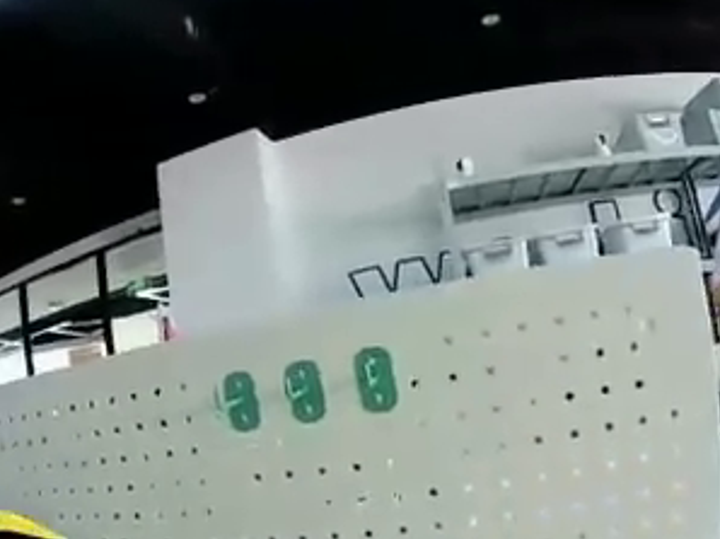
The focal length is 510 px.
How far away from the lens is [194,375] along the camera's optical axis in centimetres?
37.3

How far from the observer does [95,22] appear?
2.075 meters

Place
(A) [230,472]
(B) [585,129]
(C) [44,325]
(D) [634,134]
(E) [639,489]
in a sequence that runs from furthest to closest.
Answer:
(C) [44,325] → (B) [585,129] → (D) [634,134] → (A) [230,472] → (E) [639,489]

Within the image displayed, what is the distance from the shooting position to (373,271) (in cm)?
298.5

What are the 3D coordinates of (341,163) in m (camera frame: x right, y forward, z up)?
(-0.109, 3.135, 0.664)

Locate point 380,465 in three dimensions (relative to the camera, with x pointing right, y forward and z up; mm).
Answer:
(15, 335, -135)

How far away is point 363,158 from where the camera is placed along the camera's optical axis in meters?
3.105

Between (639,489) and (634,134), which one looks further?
(634,134)

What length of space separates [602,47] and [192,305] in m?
2.942

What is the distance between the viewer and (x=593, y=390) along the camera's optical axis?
313 mm

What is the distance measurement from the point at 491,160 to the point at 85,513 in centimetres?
287.4

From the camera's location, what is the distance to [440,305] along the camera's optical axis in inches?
13.45

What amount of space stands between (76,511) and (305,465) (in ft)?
0.813

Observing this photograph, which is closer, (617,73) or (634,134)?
(634,134)

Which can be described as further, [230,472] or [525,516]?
[230,472]

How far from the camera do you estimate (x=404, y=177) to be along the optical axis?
302.4cm

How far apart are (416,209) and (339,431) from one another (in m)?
2.700

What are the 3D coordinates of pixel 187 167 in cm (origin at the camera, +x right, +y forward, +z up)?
(-108.1, 309.4, 67.7)

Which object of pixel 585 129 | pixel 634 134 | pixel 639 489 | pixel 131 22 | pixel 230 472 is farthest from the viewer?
pixel 585 129

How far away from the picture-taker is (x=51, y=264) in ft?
13.685

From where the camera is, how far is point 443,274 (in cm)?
288.9

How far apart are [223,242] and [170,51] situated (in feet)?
3.819

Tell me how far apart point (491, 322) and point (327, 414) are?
131 millimetres
